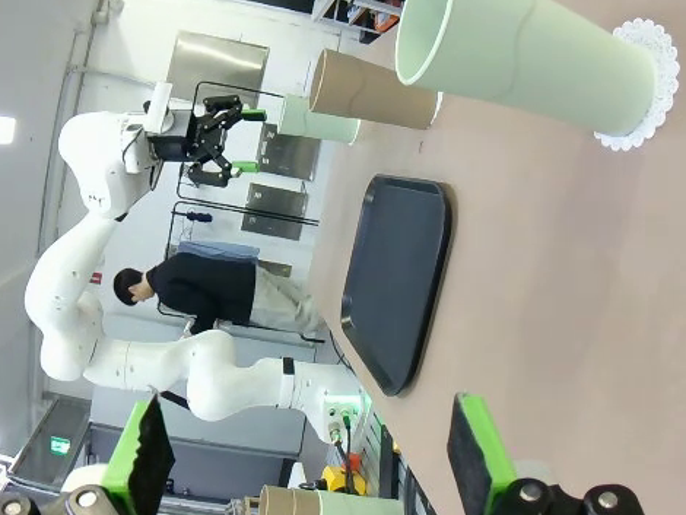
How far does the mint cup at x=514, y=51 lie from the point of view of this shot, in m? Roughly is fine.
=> 0.27
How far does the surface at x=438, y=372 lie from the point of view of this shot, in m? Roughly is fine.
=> 0.54
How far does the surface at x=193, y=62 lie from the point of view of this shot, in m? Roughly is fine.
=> 4.15
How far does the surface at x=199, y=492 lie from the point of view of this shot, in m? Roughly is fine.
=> 4.71
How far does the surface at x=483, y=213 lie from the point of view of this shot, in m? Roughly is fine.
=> 0.51
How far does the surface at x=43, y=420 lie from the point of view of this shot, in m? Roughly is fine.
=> 4.29
